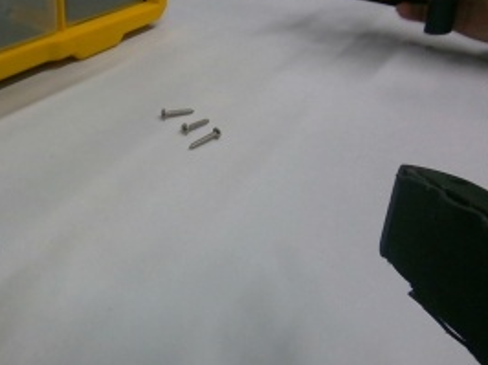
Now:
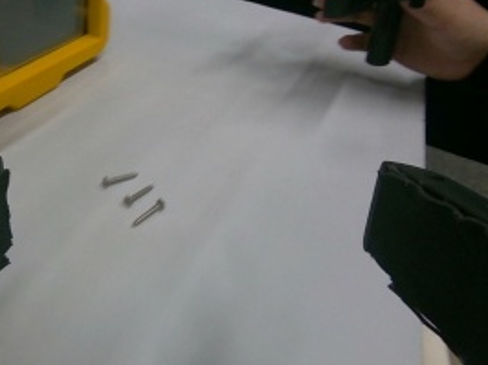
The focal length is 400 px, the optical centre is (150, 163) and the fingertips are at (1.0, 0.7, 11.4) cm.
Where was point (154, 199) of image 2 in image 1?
[210, 128]
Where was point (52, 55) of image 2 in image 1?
[114, 15]
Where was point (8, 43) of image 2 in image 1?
[74, 0]
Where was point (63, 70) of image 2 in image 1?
[123, 30]
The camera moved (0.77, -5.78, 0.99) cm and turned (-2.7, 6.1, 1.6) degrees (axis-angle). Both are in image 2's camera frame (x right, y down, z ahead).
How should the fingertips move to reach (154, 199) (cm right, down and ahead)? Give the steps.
Match in image 1: (210, 128)
Lens distortion: small
With the camera's turn undone = (210, 128) rotated by (2.7, -6.1, -1.6) degrees = (166, 108)
Parallax in y = 108 - 199 = -91 px
Pixels from centre = 108 - 163 = -55 px
Depth = (focal length * move down - pixels from centre * move ahead) / parallax = (400 * (-5.78) - (-55) * 0.99) / (-91) = (-2312 - (-54.45)) / (-91) = -2257.55 / (-91) = 24.8 cm
Right of the camera = (x - centre x) * depth / focal length = (154 - 150) * 24.8 / 400 = 0.2 cm
Down from the camera = (y - centre y) * depth / focal length = (199 - 163) * 24.8 / 400 = 2.2 cm
Offset = (right, down, depth) - fingertips = (0.2, 2.2, 24.8) - (1.0, 0.7, 11.4) = (-0.8, 1.5, 13.4) cm
Between the fingers? no
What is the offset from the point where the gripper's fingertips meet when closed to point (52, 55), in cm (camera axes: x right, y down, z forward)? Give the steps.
Match in image 1: (114, 15)
Lens distortion: small
With the camera's turn undone = (114, 15) rotated by (2.7, -6.1, -1.6) degrees = (65, -8)
Parallax in y = -8 - 55 = -63 px
Pixels from centre = -8 - 163 = -171 px
Depth = (focal length * move down - pixels from centre * move ahead) / parallax = (400 * (-5.78) - (-171) * 0.99) / (-63) = (-2312 - (-169.29)) / (-63) = -2142.71 / (-63) = 34.0 cm
Right of the camera = (x - centre x) * depth / focal length = (52 - 150) * 34.0 / 400 = -8.3 cm
Down from the camera = (y - centre y) * depth / focal length = (55 - 163) * 34.0 / 400 = -9.2 cm
Offset = (right, down, depth) - fingertips = (-8.3, -9.2, 34.0) - (1.0, 0.7, 11.4) = (-9.3, -9.9, 22.6) cm
Between the fingers? no
